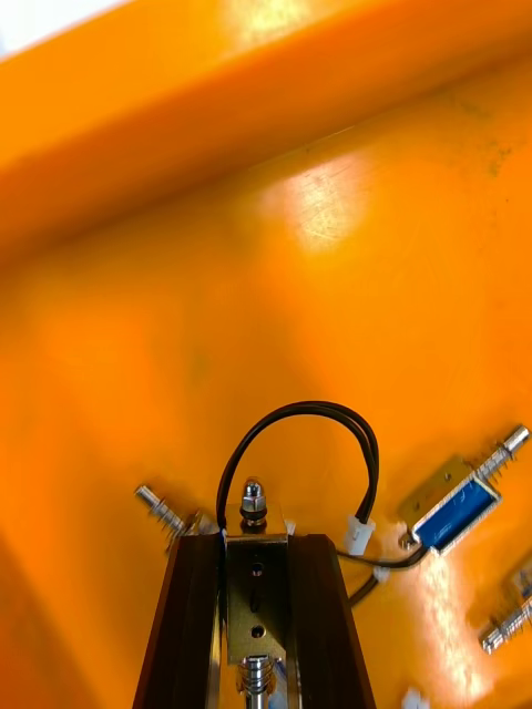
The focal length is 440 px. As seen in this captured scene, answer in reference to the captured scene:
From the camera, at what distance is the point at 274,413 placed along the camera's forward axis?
0.500 ft

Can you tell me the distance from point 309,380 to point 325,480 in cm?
3.8

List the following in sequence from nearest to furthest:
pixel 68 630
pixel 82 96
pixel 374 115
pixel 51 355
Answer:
pixel 82 96, pixel 374 115, pixel 51 355, pixel 68 630

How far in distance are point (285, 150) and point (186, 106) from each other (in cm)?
5.9

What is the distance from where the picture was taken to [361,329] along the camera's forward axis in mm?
145

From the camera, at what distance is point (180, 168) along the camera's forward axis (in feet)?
0.368

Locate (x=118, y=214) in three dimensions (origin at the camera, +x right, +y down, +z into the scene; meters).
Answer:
(-0.043, -0.040, 0.135)

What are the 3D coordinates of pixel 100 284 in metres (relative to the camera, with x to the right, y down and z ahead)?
(-0.052, -0.020, 0.145)

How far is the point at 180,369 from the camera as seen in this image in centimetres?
15.0

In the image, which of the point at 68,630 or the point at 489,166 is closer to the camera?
the point at 489,166

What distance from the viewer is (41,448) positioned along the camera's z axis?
0.159 metres

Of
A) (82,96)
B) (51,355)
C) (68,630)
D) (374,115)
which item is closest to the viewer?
(82,96)

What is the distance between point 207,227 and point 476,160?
8.5cm

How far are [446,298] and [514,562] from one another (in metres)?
0.106

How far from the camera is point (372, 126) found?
131mm

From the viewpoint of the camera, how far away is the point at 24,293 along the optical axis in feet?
0.480

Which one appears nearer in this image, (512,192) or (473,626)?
(512,192)

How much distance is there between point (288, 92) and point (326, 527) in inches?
5.61

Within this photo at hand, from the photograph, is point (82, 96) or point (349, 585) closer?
point (82, 96)

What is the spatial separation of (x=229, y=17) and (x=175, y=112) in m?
0.018

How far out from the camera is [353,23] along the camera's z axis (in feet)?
0.226

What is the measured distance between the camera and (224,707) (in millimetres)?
183

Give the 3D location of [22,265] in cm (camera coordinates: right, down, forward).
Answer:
(-7.7, -2.6, 14.4)
